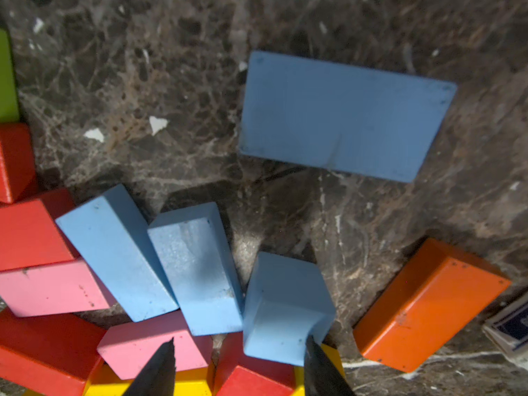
To be in line with the red block, the fingertips should slide 0.007 m right.
My fingers reach the cube once I move 0.018 m right, 0.020 m up and 0.001 m forward.
For alignment with the flat brick, the direction of travel is right.
Along the tool axis, the flat brick sits beyond the tool tip by 0.016 m.
The range from the camera to the red block is 0.109 m.
